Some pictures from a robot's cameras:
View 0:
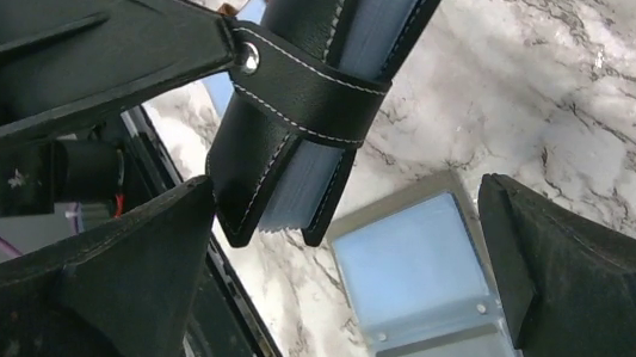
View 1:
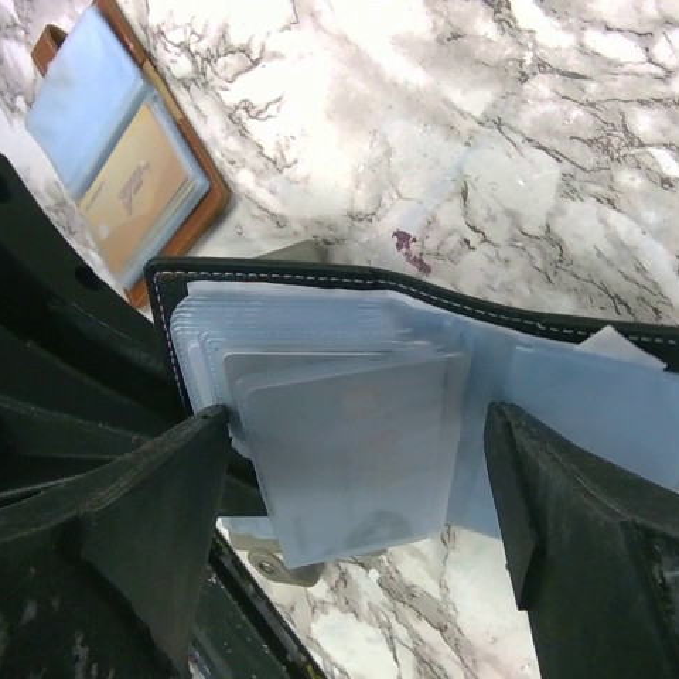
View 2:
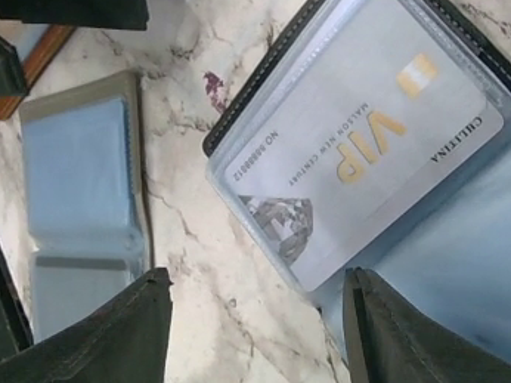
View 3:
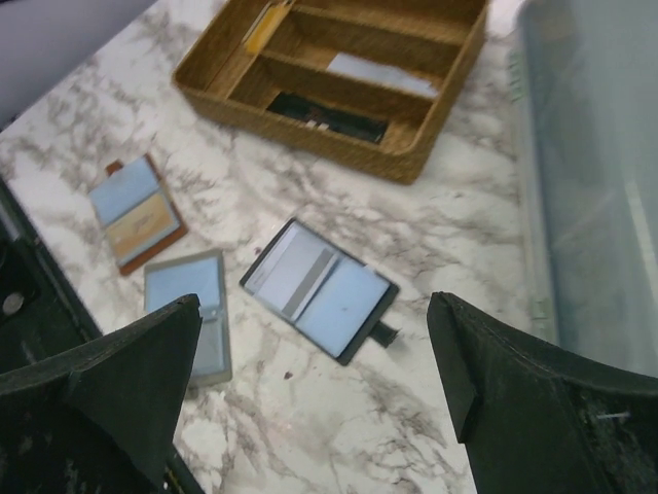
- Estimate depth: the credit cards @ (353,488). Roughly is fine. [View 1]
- 163 millimetres.
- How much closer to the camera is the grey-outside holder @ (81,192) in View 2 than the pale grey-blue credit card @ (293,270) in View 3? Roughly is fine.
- 175 millimetres.
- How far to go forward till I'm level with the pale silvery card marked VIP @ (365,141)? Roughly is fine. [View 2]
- 48 millimetres.
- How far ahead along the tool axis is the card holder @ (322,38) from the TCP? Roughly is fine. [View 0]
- 13 millimetres.
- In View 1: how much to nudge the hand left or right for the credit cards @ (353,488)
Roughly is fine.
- Left by 4 millimetres.
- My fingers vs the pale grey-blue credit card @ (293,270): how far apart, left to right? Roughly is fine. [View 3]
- Left by 38 millimetres.
